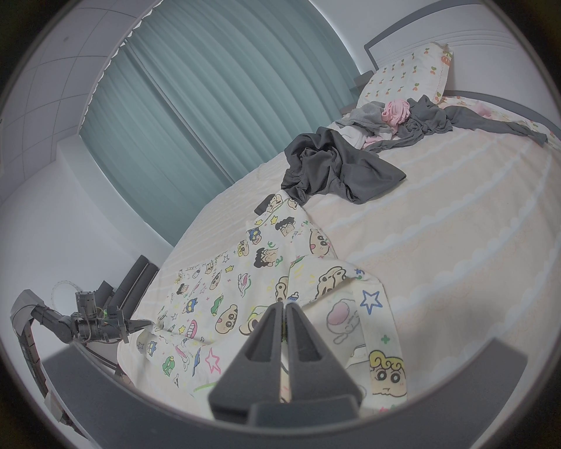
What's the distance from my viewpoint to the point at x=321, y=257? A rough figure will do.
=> 0.19 m
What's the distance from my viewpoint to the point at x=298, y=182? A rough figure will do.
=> 0.40 m
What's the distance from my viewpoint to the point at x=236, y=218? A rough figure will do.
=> 0.58 m
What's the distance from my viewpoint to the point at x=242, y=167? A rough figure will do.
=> 1.48 m
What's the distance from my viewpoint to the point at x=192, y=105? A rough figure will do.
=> 1.10 m
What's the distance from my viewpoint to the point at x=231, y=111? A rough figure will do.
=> 1.16 m
